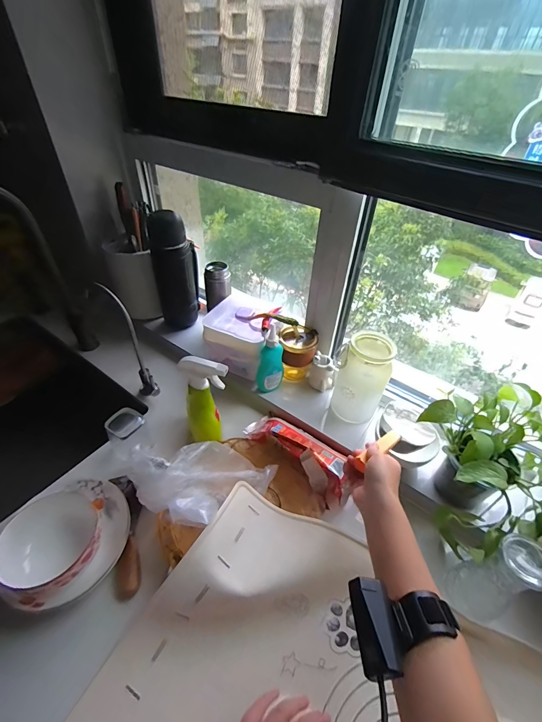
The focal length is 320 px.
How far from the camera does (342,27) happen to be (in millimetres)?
366

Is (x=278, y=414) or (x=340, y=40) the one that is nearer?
(x=340, y=40)

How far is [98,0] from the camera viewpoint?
660 millimetres

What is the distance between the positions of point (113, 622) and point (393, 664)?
1.328 feet

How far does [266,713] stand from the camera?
376 mm

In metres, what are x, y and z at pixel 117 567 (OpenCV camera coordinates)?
(-0.234, 0.314, 0.490)

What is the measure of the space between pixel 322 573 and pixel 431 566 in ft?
0.657

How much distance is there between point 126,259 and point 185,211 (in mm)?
342

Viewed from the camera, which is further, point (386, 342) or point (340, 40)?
point (386, 342)

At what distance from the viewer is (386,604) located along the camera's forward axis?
30.7 cm

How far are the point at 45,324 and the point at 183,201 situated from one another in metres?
0.563

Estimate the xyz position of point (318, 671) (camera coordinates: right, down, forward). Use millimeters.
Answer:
(63, 414, 429)

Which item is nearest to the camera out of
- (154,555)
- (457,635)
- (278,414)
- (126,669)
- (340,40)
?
(457,635)

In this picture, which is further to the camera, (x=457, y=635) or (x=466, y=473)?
(x=466, y=473)

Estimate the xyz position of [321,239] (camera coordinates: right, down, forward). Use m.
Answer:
(0.096, -0.231, 0.611)

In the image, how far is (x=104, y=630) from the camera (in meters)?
0.462

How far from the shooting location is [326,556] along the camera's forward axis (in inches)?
19.77

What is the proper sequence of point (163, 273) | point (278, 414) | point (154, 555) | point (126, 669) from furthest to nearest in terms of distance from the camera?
point (163, 273)
point (278, 414)
point (154, 555)
point (126, 669)

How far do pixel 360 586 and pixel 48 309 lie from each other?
1.133 metres

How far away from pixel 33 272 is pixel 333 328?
0.899 m

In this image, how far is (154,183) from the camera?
87.7cm

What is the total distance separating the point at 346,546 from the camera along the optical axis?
1.659ft

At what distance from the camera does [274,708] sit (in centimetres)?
38.0
